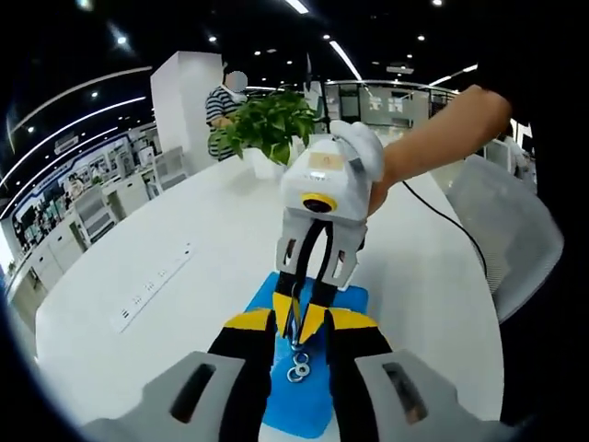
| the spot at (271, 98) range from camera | 613 millimeters |
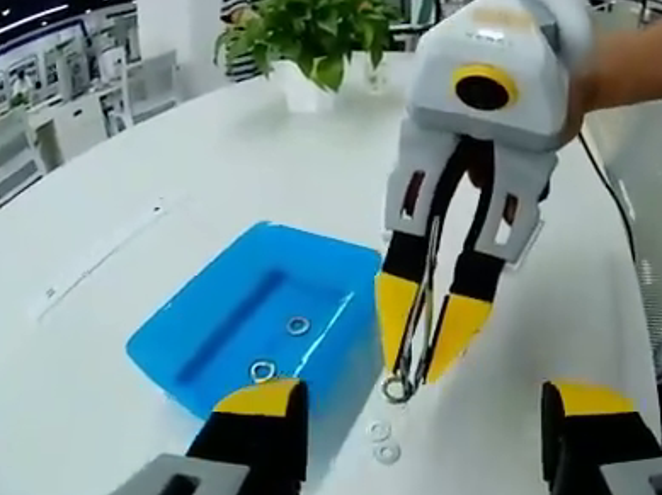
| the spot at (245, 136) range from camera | 685 millimeters |
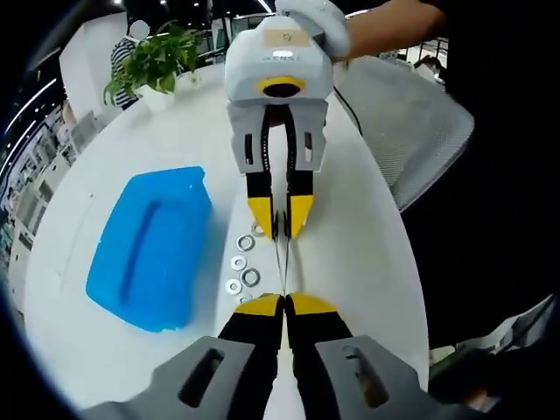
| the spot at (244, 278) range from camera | 164 millimeters |
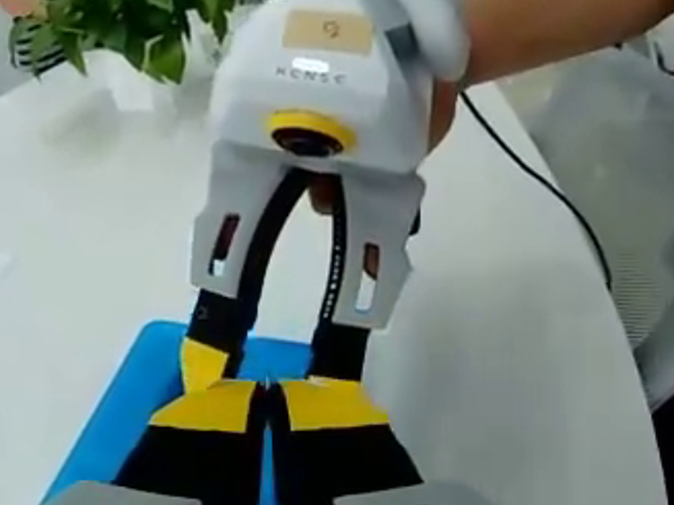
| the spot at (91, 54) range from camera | 548 millimeters |
